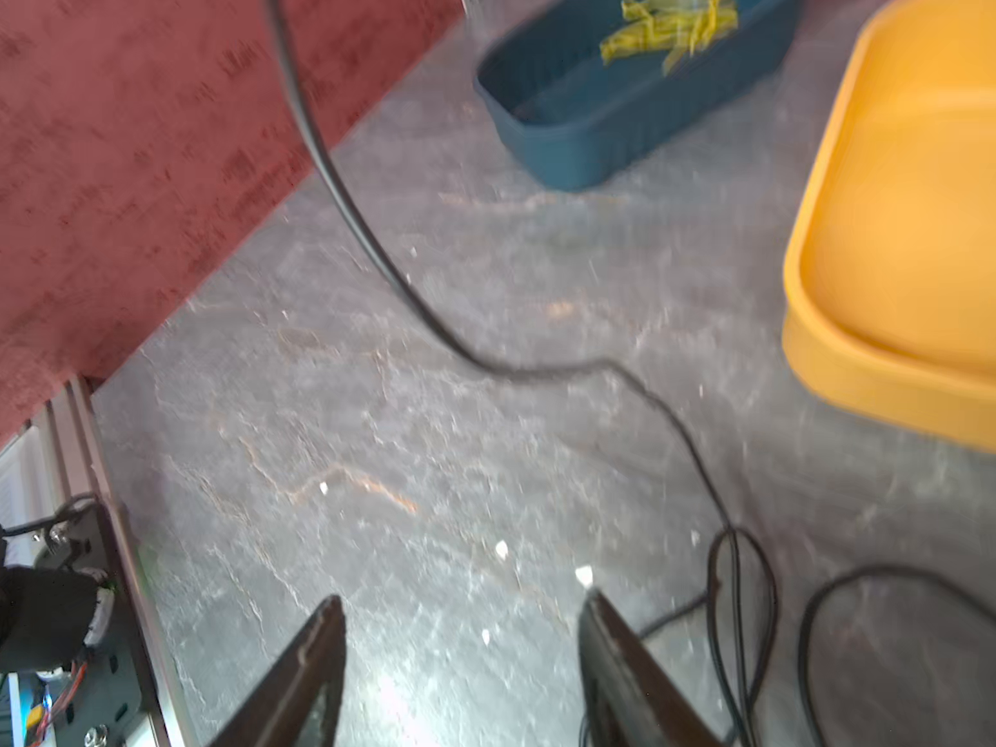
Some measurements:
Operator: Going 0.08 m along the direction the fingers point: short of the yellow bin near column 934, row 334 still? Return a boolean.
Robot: true
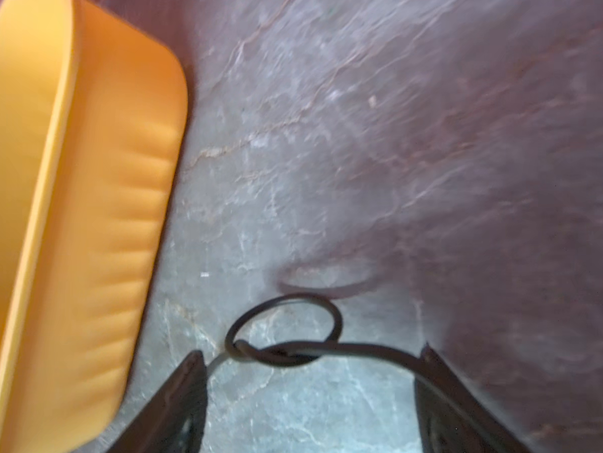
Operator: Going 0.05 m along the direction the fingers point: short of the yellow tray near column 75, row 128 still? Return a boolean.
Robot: true
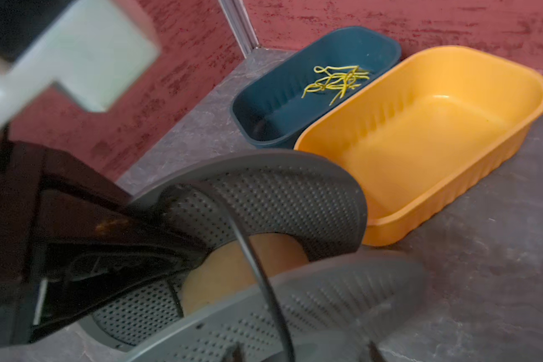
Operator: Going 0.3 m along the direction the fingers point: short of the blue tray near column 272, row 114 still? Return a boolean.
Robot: true
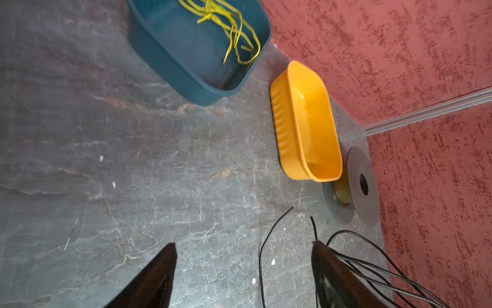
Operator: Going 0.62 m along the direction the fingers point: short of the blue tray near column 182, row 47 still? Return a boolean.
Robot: false
